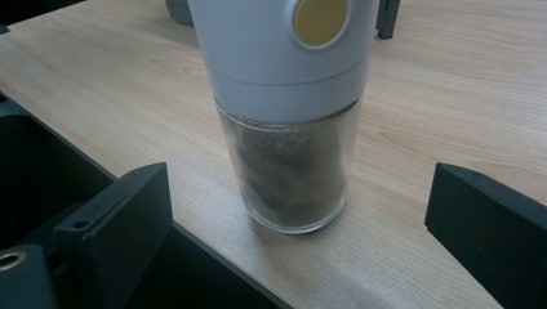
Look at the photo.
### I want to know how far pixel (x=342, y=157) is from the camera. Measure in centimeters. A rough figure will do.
roughly 11 centimeters

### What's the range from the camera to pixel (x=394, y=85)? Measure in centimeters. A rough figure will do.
roughly 22 centimeters

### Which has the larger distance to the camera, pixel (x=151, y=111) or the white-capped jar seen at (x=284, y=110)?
pixel (x=151, y=111)

